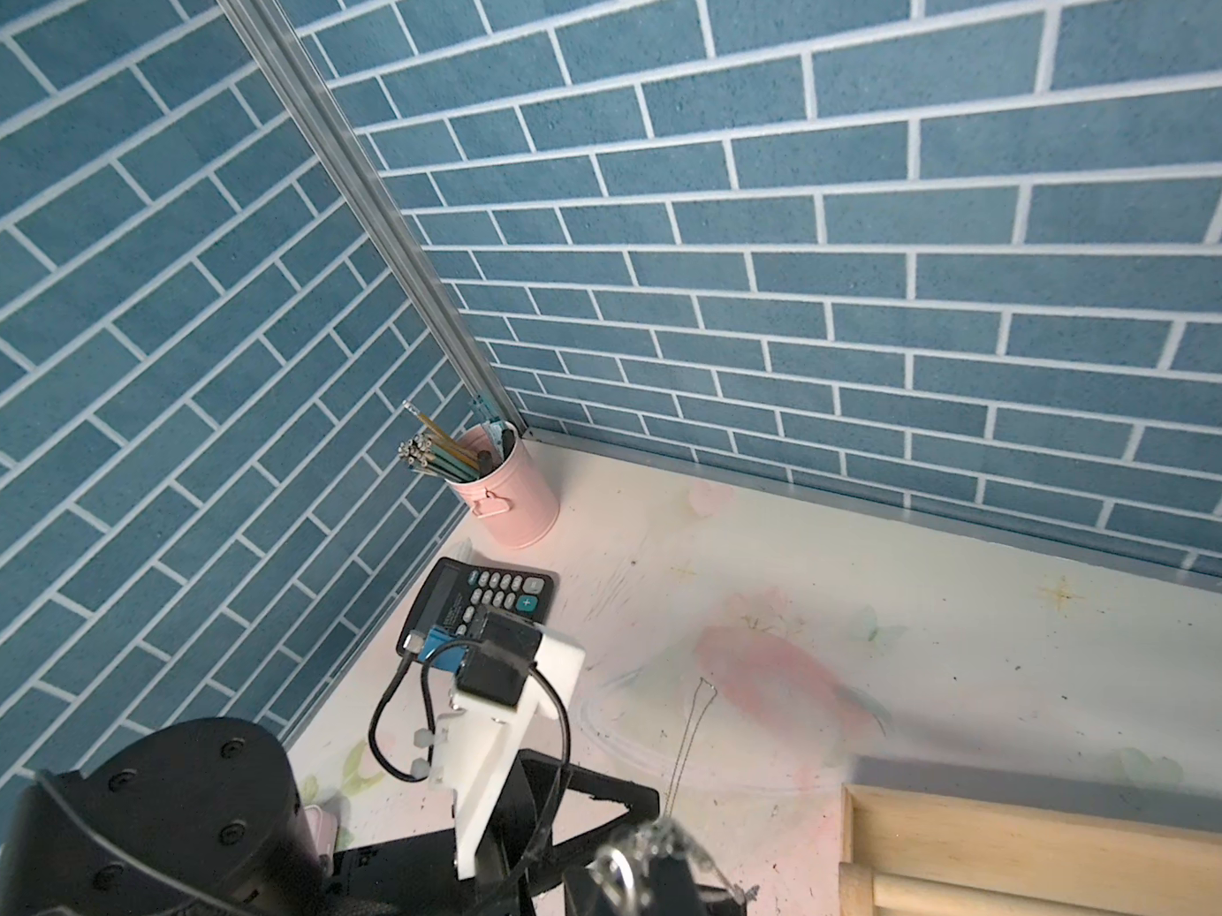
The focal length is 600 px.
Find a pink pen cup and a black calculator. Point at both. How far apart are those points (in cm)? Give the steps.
Pink pen cup: at (508, 498), depth ≈ 66.7 cm
Black calculator: at (460, 586), depth ≈ 67.9 cm
Offset across the image ≈ 11.0 cm
Depth offset = 67.9 - 66.7 = 1.2 cm
Total distance = √(offset across the image² + depth offset²) = √(11.0² + 1.2²) = 11.1 cm
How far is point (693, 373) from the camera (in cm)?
62.5
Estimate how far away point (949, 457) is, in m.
0.534
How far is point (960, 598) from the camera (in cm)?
52.7
